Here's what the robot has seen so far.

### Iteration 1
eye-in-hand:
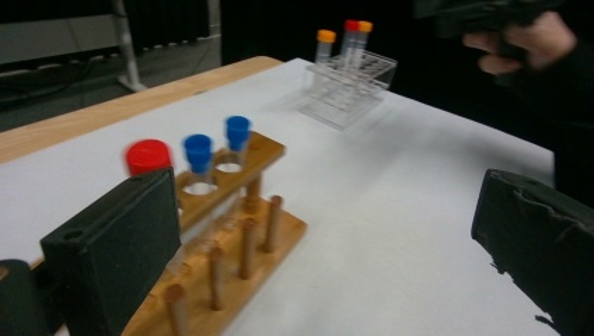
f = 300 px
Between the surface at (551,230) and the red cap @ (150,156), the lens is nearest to the surface at (551,230).

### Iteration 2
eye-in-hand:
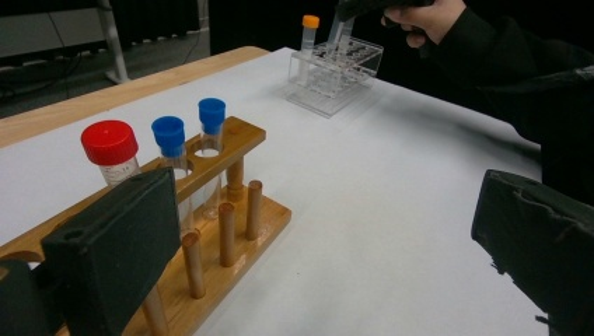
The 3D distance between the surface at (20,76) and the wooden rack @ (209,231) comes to 206.1 centimetres.
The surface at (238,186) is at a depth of 26.3 centimetres.
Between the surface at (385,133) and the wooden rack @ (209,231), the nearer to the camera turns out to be the wooden rack @ (209,231).
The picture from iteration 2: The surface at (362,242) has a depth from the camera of 27.2 centimetres.

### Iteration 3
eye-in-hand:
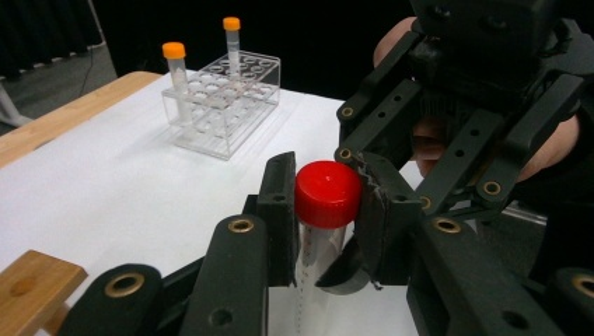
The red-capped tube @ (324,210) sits 8.1 centimetres from the camera.
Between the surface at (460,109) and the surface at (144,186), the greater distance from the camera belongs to the surface at (144,186).
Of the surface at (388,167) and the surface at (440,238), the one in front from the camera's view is the surface at (440,238).
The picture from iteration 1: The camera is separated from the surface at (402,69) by 90.7 centimetres.

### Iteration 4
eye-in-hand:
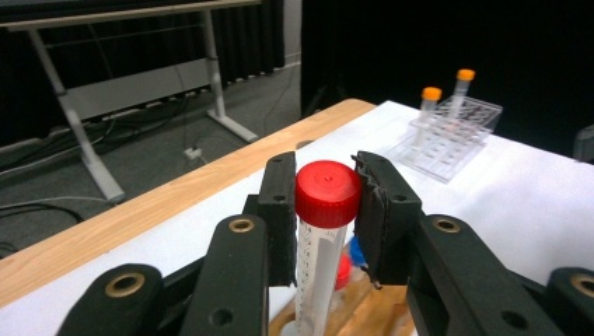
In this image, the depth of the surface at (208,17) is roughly 157.8 centimetres.
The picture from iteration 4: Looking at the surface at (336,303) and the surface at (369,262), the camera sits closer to the surface at (369,262).
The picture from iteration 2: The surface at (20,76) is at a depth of 163.1 centimetres.
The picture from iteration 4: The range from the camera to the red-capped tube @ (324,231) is 8.8 centimetres.
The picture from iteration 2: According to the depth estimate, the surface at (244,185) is 31.1 centimetres from the camera.
